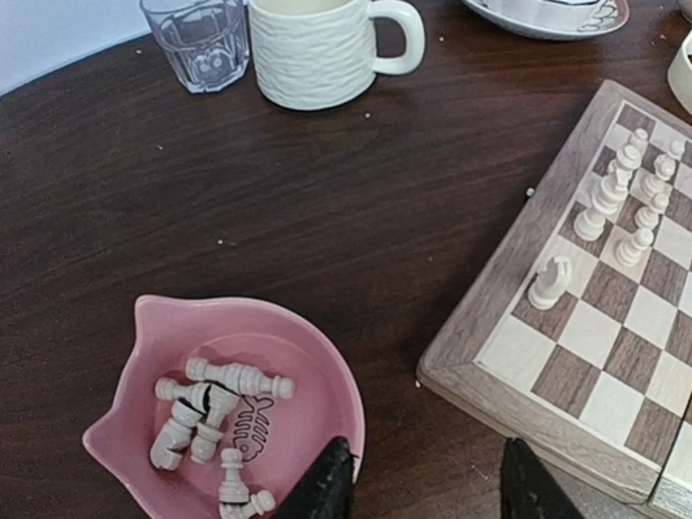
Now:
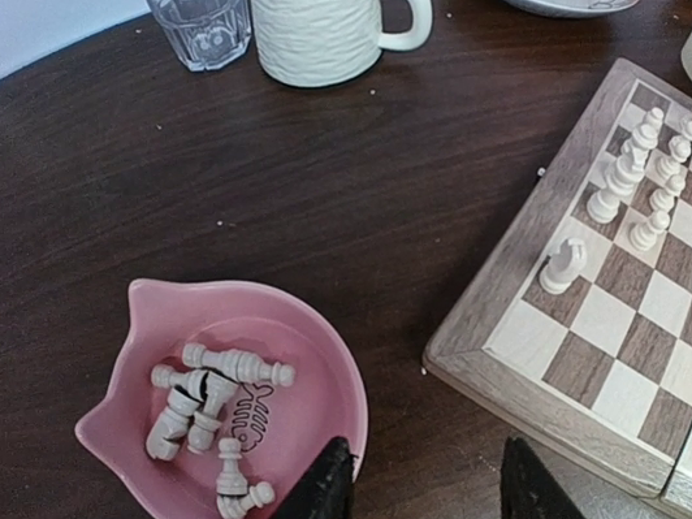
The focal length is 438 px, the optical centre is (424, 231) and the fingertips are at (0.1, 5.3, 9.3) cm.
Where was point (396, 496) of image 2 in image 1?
[392, 503]
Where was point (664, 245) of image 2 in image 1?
[648, 260]
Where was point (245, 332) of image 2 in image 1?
[245, 346]
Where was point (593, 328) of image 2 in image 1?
[580, 341]
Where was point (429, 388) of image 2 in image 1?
[423, 400]
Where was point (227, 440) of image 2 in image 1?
[229, 451]
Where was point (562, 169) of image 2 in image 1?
[550, 189]
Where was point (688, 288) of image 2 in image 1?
[673, 301]
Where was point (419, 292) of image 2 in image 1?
[413, 308]
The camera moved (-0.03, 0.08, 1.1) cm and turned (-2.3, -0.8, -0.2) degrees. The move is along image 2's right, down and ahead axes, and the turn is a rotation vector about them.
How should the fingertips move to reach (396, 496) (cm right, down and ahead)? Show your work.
Match in image 1: (392, 503)
Lens distortion: too large to triangulate
Depth by eye: about 19.0 cm
Right of the camera: about -1.4 cm
Down from the camera: about 13.1 cm
Offset = (right, down, depth) - fingertips = (-1.4, 13.1, 19.0) - (0.1, 5.3, 9.3) = (-1.5, 7.8, 9.7) cm
If I closed now, would that point be between the fingertips? no
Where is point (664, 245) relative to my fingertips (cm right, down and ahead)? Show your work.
Match in image 1: (648, 260)
Lens distortion: too large to triangulate
Depth by eye: about 23.7 cm
Right of the camera: about 14.4 cm
Down from the camera: about 0.8 cm
Offset = (right, down, depth) - fingertips = (14.4, 0.8, 23.7) - (0.1, 5.3, 9.3) = (14.3, -4.5, 14.4) cm
If I closed now, would that point be between the fingertips? no
